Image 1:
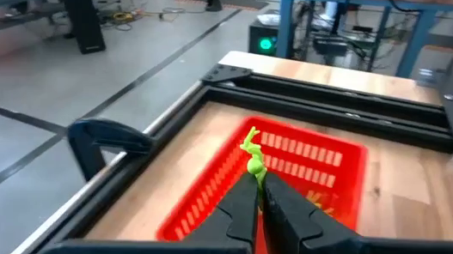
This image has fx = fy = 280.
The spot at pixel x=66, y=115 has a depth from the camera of 1933 millimetres.
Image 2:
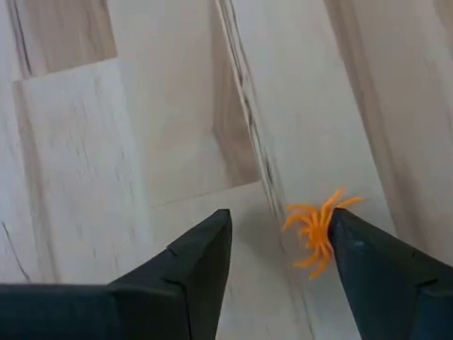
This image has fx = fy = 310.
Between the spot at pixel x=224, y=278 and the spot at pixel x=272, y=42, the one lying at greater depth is the spot at pixel x=272, y=42.
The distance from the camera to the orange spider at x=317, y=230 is 106 millimetres.
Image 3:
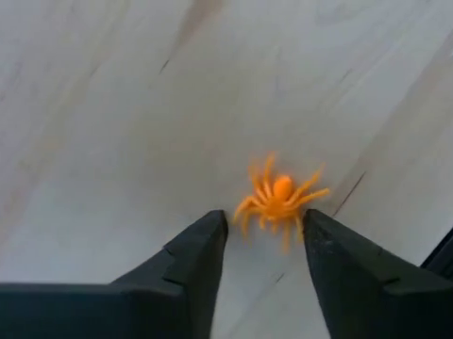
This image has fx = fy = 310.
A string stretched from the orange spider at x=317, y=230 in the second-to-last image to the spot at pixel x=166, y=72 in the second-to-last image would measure 81 millimetres.
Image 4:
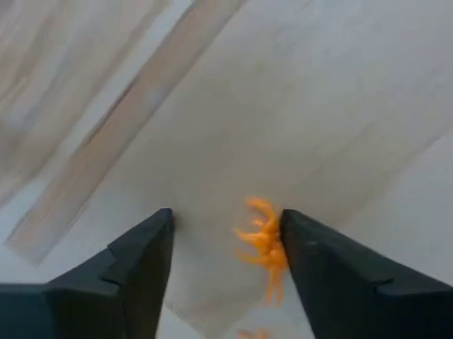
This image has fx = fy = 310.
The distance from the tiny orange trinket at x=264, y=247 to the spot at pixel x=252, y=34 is 71 millimetres.
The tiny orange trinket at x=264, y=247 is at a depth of 110 millimetres.
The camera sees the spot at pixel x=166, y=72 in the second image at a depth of 118 millimetres.
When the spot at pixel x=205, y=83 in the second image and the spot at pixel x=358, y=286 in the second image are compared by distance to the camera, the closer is the spot at pixel x=358, y=286 in the second image.
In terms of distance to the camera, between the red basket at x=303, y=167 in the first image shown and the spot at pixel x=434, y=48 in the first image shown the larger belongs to the spot at pixel x=434, y=48 in the first image shown.
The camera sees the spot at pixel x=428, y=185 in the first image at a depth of 271 millimetres.
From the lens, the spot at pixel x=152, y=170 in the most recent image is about 103 millimetres away.
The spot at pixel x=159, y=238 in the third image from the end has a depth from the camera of 112 millimetres.
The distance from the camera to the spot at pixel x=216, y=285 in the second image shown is 82 millimetres.
